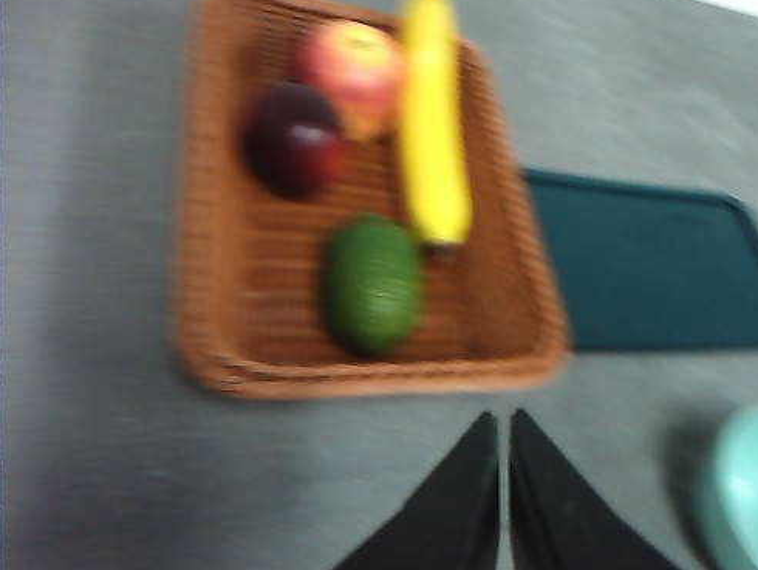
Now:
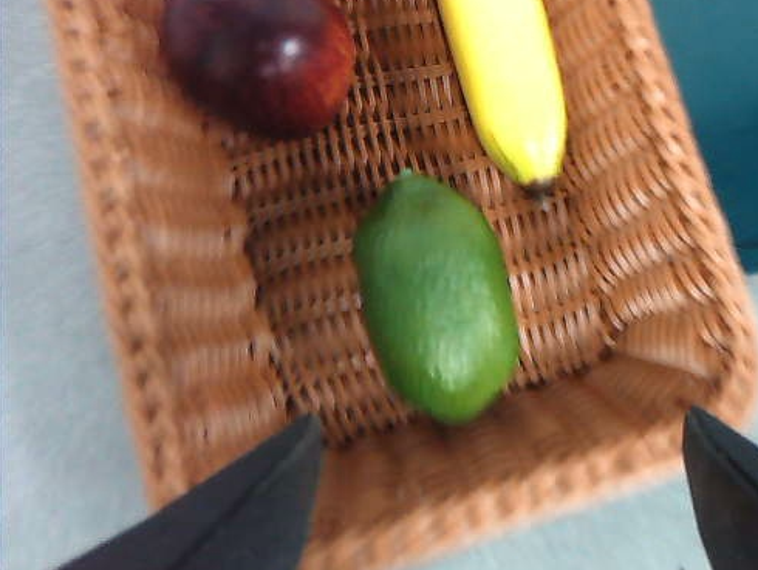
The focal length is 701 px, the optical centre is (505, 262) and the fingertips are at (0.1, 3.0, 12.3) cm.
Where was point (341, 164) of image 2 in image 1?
[319, 224]
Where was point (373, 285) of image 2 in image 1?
[337, 260]
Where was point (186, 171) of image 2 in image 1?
[234, 189]
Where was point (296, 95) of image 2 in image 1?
[309, 162]
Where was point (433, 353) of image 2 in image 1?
[366, 299]
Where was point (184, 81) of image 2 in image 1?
[245, 146]
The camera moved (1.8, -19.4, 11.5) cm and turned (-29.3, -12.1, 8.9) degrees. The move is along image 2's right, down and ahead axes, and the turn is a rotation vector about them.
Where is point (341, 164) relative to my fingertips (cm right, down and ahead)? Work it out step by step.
In image 1: (319, 224)
Lens distortion: small
With the camera's turn undone = (319, 224) rotated by (29.3, 12.1, -8.9) degrees = (421, -149)
Parallax in y = -149 - 164 = -313 px
Pixels from centre = -149 - 262 = -411 px
Depth = (focal length · move down - pixels from centre · move ahead) / parallax = (701 · (-19.4) - (-411) · 11.5) / (-313) = (-13599.4 - (-4726.5)) / (-313) = -8872.9 / (-313) = 28.3 cm
Right of the camera = (x - centre x) · depth / focal length = (341 - 505) · 28.3 / 701 = -6.6 cm
Down from the camera = (y - centre y) · depth / focal length = (164 - 262) · 28.3 / 701 = -4.0 cm
From the fingertips = (right, down, depth) - fingertips = (-6.6, -4.0, 28.3) - (0.1, 3.0, 12.3) = (-6.7, -7.0, 16.0) cm
Between the fingers? no
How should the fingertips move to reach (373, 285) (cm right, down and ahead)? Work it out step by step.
In image 1: (337, 260)
Lens distortion: small
With the camera's turn undone = (337, 260) rotated by (29.3, 12.1, -8.9) degrees = (450, -109)
Parallax in y = -109 - 285 = -394 px
Pixels from centre = -109 - 262 = -371 px
Depth = (focal length · move down - pixels from centre · move ahead) / parallax = (701 · (-19.4) - (-371) · 11.5) / (-394) = (-13599.4 - (-4266.5)) / (-394) = -9332.9 / (-394) = 23.7 cm
Right of the camera = (x - centre x) · depth / focal length = (373 - 505) · 23.7 / 701 = -4.5 cm
Down from the camera = (y - centre y) · depth / focal length = (285 - 262) · 23.7 / 701 = 0.8 cm
From the fingertips = (right, down, depth) - fingertips = (-4.5, 0.8, 23.7) - (0.1, 3.0, 12.3) = (-4.6, -2.2, 11.4) cm
Between the fingers? no
